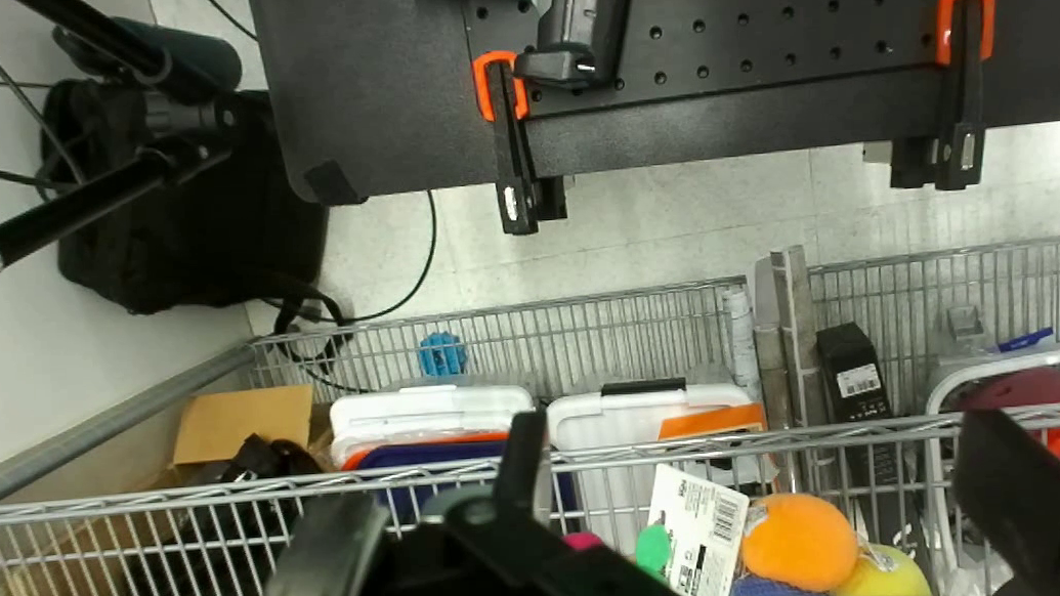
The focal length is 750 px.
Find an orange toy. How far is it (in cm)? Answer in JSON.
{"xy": [799, 545], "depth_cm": 52.9}
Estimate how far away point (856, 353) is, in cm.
105.0
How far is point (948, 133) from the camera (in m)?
0.42
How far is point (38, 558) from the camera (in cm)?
77.3
